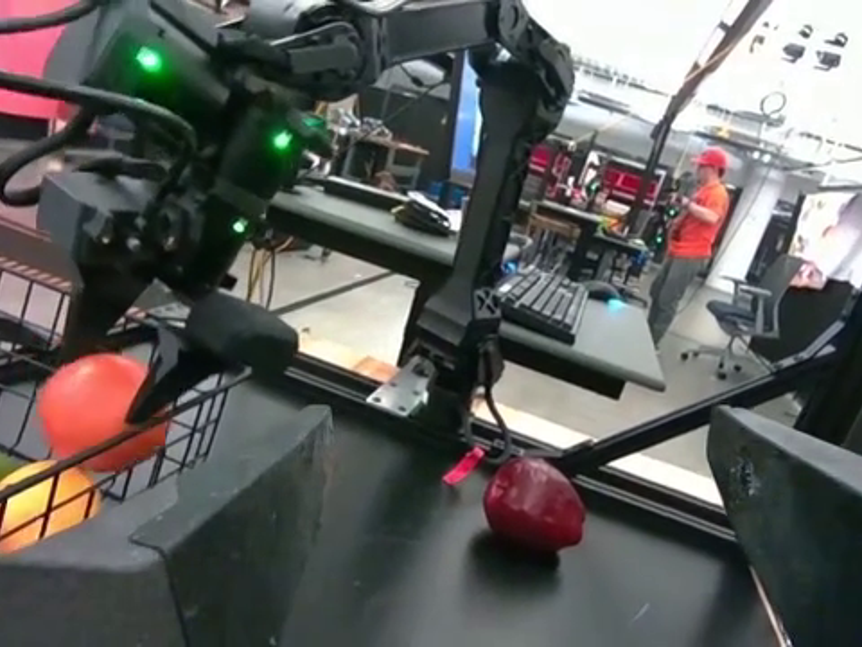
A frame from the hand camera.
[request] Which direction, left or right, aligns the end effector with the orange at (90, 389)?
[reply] The orange at (90, 389) lies to the gripper's left.
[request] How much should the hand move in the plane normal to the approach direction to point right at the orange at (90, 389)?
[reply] The sideways and vertical offset from the gripper's axis to the orange at (90, 389) is 24.2 cm to the left and 9.8 cm down.
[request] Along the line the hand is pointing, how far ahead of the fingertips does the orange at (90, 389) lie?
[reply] Ignoring sideways offset, the orange at (90, 389) is ahead of the fingertips along the gripper's pointing direction by 21.8 cm.
